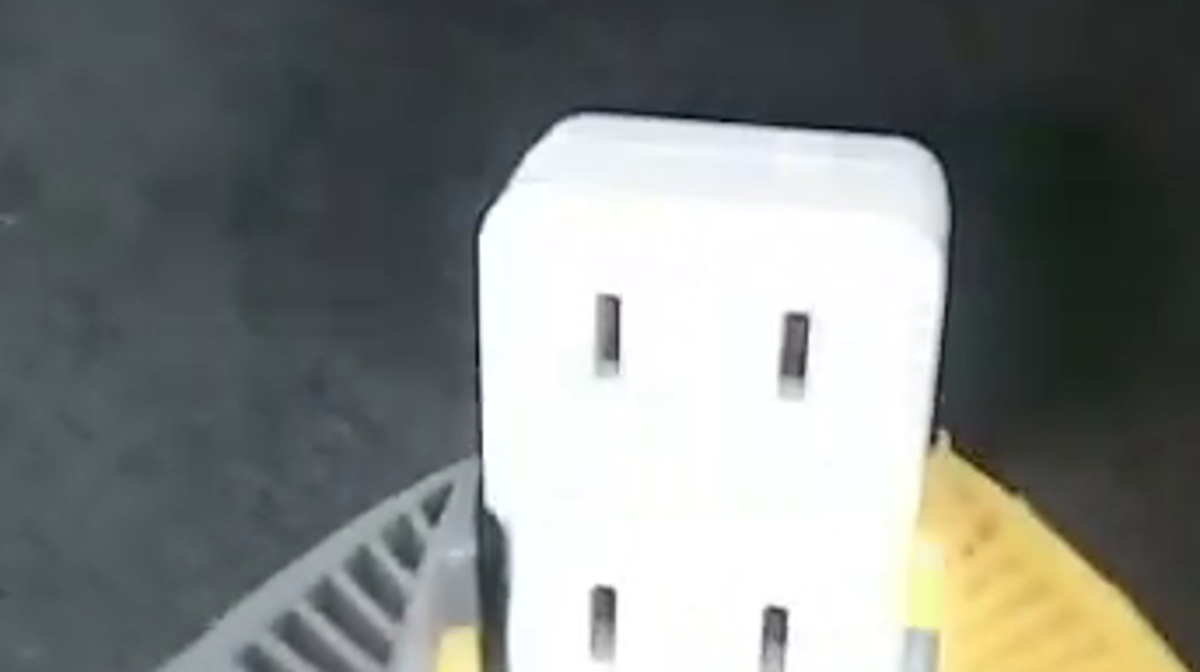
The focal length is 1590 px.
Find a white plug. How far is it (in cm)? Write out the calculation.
Pixel: (708, 299)
Endpoints: (483, 472), (920, 499)
Size in the image = √((920 - 483)² + (499 - 472)²) = 438 px
Real size ≈ 3.1 cm
Depth = focal length × real size / size in the image = 1590 × 3.1 / 438 = 11.3 cm
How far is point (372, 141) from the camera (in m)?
0.130
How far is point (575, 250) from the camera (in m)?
0.106
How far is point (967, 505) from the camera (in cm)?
11.7
